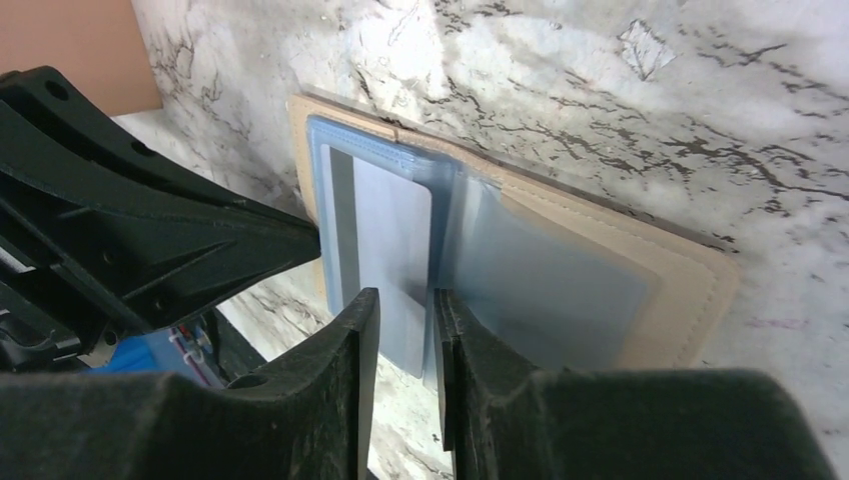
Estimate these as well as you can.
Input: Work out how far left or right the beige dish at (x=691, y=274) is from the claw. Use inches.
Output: 2.7 inches to the right
